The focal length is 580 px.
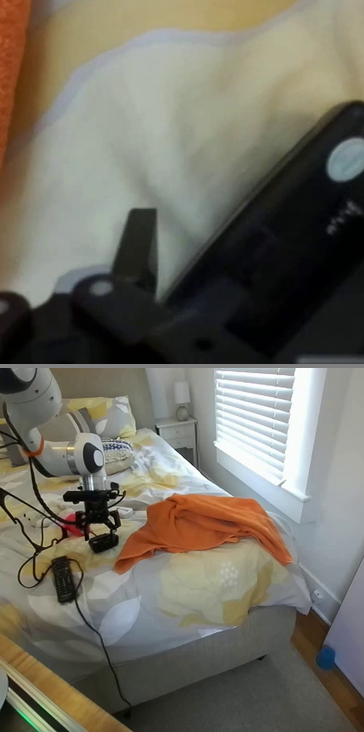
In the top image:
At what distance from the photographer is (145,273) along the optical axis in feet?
0.425

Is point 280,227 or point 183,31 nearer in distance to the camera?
point 280,227

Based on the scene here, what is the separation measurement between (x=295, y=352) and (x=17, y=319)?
0.084 meters

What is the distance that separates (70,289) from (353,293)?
0.082 m

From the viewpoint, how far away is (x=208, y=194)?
0.192 m

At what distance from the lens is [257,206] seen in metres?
0.161

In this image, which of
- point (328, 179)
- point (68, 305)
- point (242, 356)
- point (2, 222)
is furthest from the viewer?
point (2, 222)

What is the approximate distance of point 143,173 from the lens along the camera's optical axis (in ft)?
0.626

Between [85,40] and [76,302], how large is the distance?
0.107 metres

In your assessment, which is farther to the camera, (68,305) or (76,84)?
(76,84)

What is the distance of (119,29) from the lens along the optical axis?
0.629 feet

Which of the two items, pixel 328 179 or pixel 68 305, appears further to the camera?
pixel 328 179

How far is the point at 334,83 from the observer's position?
0.191 metres

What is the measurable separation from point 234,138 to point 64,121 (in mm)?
56

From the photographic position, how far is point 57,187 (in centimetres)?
19.0

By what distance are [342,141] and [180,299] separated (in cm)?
6.2

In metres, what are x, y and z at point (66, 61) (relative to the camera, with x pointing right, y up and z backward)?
(-0.037, 0.040, -0.191)

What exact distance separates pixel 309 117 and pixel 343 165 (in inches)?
1.56

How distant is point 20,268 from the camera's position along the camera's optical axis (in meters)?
0.190

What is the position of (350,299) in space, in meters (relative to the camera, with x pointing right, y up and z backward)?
(0.046, -0.032, -0.159)

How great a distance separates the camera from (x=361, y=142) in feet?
0.506

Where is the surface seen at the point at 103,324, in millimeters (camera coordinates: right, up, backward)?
(-14, -25, -105)

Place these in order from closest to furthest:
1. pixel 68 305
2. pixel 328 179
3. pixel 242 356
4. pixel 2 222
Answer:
1. pixel 242 356
2. pixel 68 305
3. pixel 328 179
4. pixel 2 222
